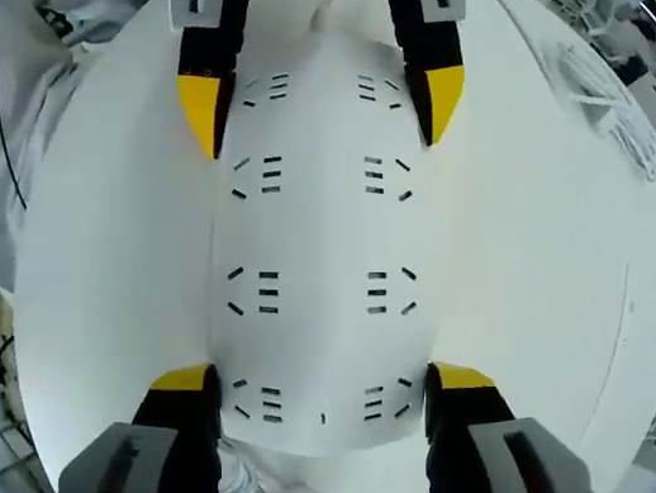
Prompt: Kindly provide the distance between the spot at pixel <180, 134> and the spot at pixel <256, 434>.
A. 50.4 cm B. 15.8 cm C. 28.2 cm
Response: B.

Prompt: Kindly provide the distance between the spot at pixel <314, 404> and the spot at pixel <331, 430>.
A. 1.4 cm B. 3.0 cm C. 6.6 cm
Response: A.

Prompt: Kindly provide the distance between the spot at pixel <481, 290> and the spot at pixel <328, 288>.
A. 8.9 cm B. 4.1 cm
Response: A.

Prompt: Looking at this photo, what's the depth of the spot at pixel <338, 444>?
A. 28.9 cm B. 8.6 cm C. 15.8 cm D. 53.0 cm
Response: B.

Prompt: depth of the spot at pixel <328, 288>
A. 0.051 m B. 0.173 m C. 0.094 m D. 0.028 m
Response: C.

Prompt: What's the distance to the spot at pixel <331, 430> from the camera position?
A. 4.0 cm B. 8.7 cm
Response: B.

